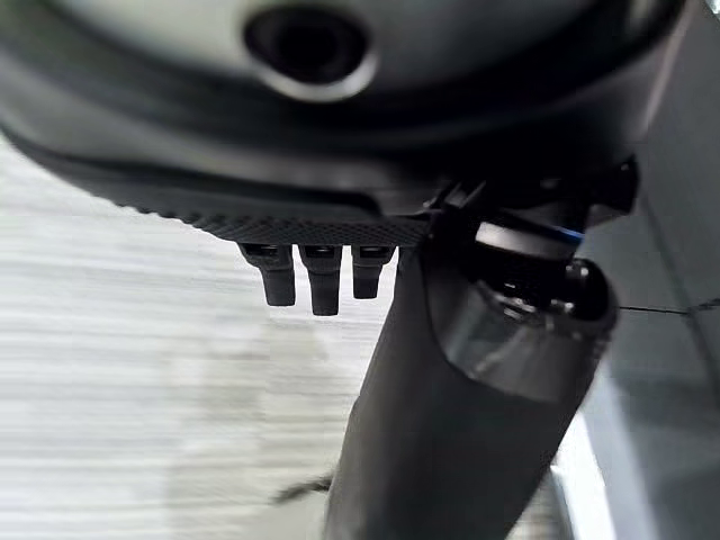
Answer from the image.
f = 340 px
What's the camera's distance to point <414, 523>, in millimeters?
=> It's 72 millimeters away.
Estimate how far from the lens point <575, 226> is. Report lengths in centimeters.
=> It's roughly 6.4 centimeters from the lens.
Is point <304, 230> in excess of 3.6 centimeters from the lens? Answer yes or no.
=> Yes
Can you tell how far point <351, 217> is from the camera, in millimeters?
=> The camera is 68 millimeters from point <351, 217>.
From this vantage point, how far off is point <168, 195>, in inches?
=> Approximately 2.4 inches.
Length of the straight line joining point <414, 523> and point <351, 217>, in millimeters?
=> 65 millimeters or so.
